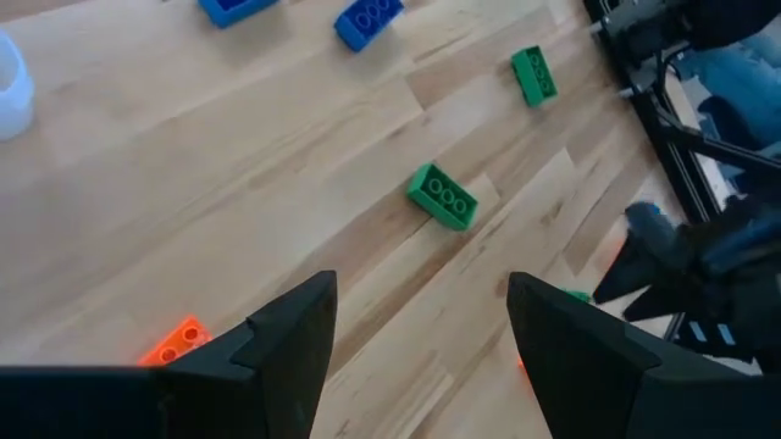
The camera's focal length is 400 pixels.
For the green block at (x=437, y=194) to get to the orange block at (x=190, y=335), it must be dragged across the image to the left.
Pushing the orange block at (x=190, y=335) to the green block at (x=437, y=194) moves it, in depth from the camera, farther
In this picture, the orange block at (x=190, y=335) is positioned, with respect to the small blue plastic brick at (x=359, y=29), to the left.
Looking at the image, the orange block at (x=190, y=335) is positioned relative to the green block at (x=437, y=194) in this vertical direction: down.
